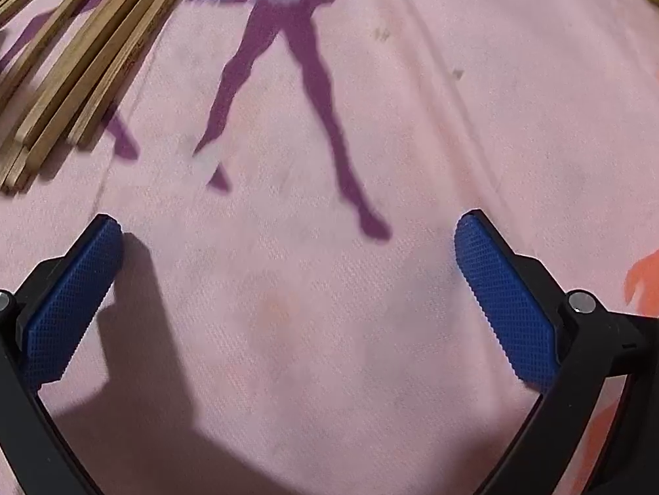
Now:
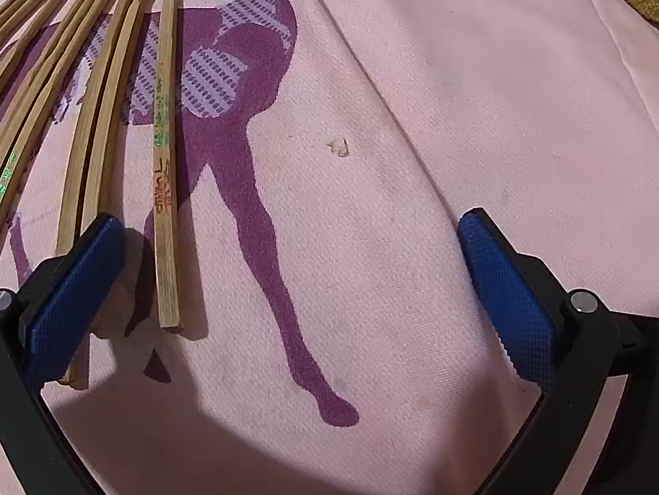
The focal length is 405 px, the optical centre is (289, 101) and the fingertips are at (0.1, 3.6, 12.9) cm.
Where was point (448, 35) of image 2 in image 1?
out of view
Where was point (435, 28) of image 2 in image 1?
out of view
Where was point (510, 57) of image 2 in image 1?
out of view
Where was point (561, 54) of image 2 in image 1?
[564, 3]
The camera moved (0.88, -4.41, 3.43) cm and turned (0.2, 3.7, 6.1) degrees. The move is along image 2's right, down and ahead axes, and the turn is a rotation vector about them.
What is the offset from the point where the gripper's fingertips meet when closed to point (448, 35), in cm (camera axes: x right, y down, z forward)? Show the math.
Same point in image 1: out of view, so can't triangulate
Depth by eye ≈ 14.9 cm
Right of the camera ≈ 6.3 cm
Down from the camera ≈ -2.6 cm
From the fingertips = (right, down, depth) - fingertips = (6.3, -2.6, 14.9) - (0.1, 3.6, 12.9) = (6.2, -6.2, 2.0) cm
Between the fingers? no
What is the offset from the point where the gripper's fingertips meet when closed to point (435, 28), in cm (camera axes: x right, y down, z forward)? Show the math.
Same point in image 1: out of view, so can't triangulate
Depth by eye ≈ 15.0 cm
Right of the camera ≈ 5.7 cm
Down from the camera ≈ -2.9 cm
From the fingertips = (right, down, depth) - fingertips = (5.7, -2.9, 15.0) - (0.1, 3.6, 12.9) = (5.6, -6.5, 2.1) cm
Between the fingers? no
